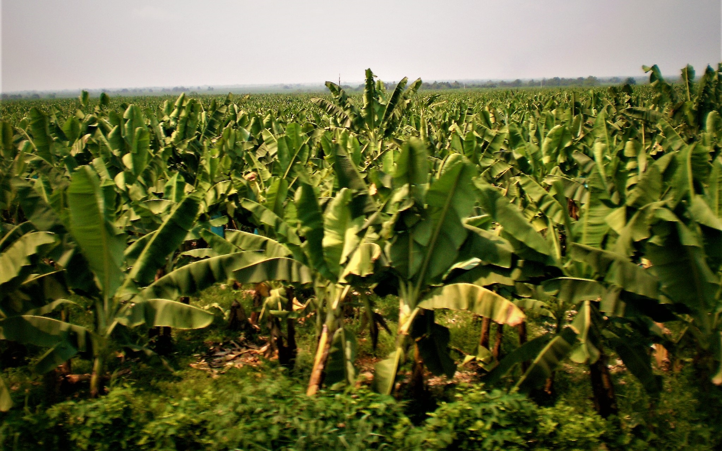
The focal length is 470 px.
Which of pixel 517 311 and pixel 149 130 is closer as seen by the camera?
pixel 517 311

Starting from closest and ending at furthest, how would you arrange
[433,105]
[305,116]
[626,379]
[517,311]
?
[517,311], [626,379], [305,116], [433,105]

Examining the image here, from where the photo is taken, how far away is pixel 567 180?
6570mm

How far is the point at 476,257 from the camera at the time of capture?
4.74m

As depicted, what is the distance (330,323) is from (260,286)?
2.24 m

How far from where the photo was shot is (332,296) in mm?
5078

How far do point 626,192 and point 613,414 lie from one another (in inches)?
104

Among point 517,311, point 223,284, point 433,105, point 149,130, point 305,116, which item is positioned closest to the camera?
point 517,311

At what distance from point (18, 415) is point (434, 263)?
13.1 feet

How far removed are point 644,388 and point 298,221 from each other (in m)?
4.10

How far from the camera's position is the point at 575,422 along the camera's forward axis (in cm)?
428

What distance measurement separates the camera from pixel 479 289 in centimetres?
430

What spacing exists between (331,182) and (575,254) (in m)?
3.61

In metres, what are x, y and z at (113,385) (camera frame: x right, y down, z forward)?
(-2.60, 1.68, 4.91)

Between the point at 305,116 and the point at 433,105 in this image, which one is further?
the point at 433,105

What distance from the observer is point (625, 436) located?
4.30 m

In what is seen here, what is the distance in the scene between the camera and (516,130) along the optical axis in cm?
921

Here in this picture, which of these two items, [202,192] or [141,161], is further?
[141,161]

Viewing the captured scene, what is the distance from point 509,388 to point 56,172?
20.8 feet

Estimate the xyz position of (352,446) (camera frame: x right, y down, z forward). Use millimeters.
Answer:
(-75, 1833, 3875)

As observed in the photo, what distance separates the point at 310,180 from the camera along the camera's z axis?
6016mm

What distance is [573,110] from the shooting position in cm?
1261

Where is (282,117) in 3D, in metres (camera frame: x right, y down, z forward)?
(-2.69, -3.71, 16.08)
